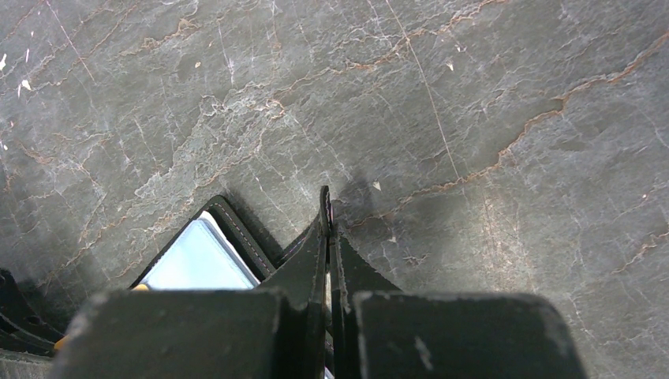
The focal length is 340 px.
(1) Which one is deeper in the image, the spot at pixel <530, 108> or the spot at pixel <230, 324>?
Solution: spot at pixel <530, 108>
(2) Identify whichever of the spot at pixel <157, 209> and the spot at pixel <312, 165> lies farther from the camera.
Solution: spot at pixel <157, 209>
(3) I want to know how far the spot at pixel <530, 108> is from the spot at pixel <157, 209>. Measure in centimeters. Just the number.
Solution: 18
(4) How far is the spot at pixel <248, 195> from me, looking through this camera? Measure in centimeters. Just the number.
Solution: 17
